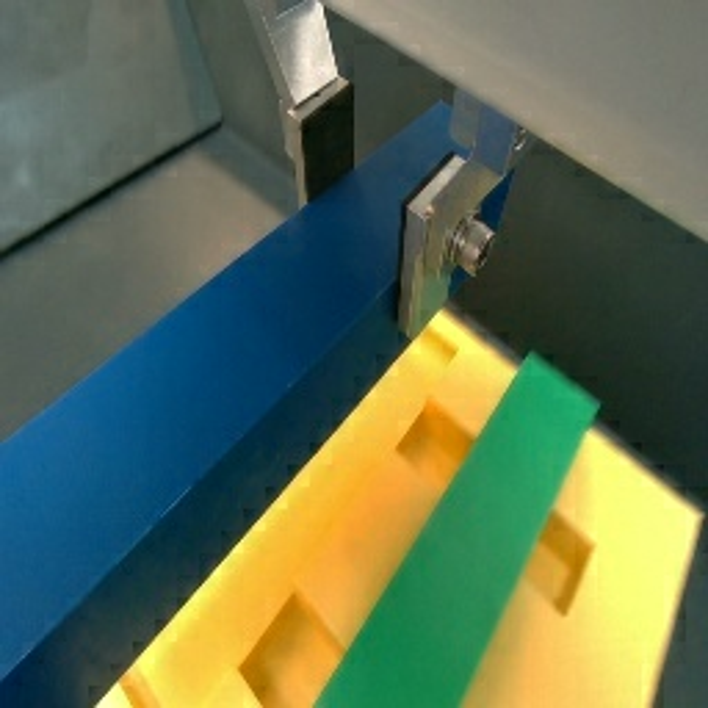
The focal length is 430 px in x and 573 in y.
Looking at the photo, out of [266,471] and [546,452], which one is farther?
[546,452]

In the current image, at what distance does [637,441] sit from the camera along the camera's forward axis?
28.4 cm

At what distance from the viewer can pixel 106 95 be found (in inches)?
15.75

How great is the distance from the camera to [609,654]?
178 millimetres

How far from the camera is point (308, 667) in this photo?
19.0 centimetres

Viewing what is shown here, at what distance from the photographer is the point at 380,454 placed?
230mm

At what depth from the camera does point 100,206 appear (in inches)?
15.40

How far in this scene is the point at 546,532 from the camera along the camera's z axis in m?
0.222

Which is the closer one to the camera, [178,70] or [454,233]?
[454,233]

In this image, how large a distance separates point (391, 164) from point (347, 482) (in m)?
0.122

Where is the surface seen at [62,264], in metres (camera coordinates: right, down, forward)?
(-0.235, -0.056, 0.354)

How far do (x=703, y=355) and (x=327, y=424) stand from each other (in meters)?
0.244

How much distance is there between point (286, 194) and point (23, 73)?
0.233 metres

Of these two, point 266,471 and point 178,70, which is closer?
point 266,471

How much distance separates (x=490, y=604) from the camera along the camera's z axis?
0.525 feet

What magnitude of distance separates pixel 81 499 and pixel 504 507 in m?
0.153

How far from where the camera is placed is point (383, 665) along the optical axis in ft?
0.490

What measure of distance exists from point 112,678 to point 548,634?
0.165 metres

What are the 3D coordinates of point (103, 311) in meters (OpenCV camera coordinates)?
(-0.187, -0.025, 0.330)

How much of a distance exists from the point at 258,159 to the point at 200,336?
362 millimetres

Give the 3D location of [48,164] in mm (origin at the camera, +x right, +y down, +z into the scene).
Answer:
(-259, -124, 372)

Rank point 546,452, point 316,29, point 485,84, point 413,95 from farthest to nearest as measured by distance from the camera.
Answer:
point 413,95 > point 546,452 > point 316,29 > point 485,84

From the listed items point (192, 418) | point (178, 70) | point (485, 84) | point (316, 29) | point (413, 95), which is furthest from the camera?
point (178, 70)
